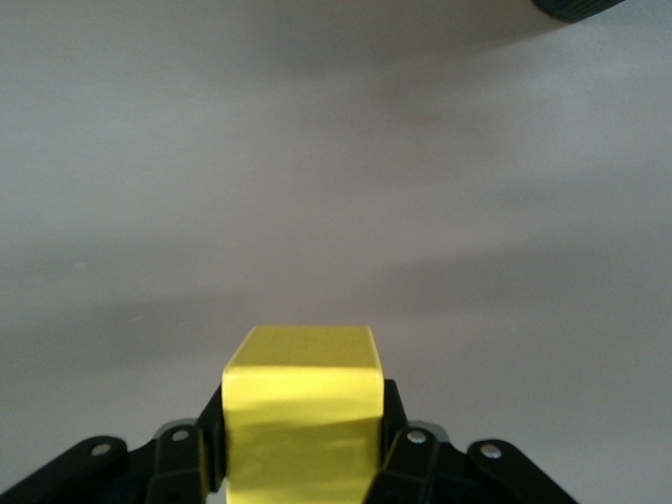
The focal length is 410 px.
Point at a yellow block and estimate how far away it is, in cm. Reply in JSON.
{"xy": [301, 385], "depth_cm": 12.2}
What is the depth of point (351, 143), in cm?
34.6
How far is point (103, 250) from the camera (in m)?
0.36
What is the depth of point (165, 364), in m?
0.39
